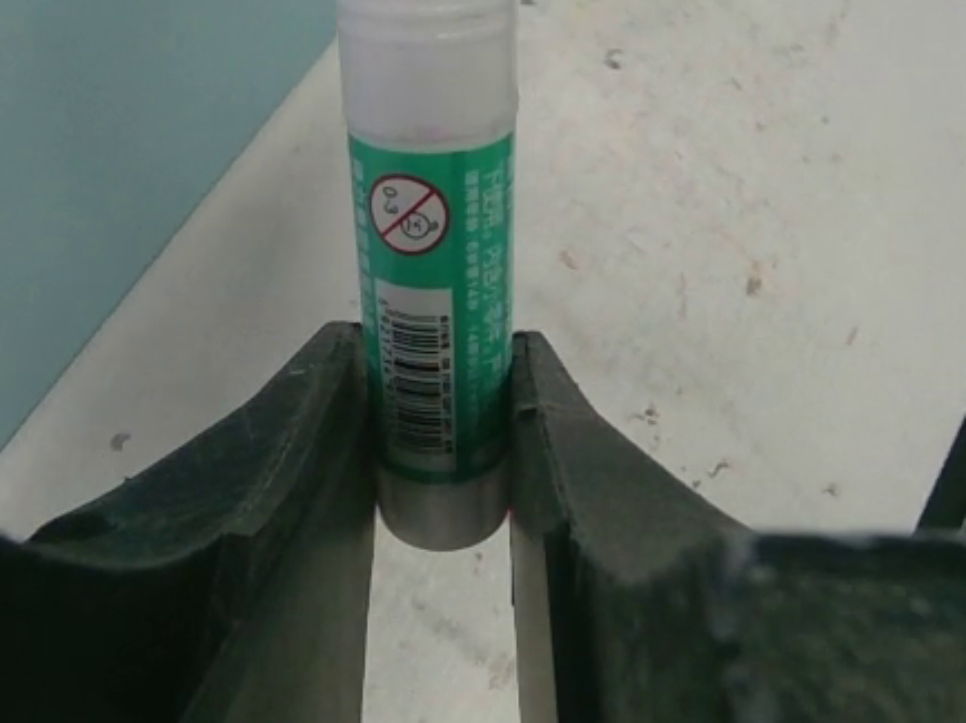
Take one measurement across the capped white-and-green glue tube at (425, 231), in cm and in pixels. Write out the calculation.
True size: about 1.8 cm
Opposite edges: (357, 236), (510, 226)
Size in the image = sqrt((510 - 357)^2 + (236 - 226)^2) = 153 px
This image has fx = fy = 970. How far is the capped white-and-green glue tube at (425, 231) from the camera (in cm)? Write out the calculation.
Depth = focal length * true size / size in the image = 970 * 1.8 / 153 = 11.4 cm
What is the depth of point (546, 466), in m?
0.09
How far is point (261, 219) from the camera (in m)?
0.24
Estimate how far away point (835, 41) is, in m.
0.33
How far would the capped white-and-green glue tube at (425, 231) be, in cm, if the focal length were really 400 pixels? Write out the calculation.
Depth = focal length * true size / size in the image = 400 * 1.8 / 153 = 4.7 cm
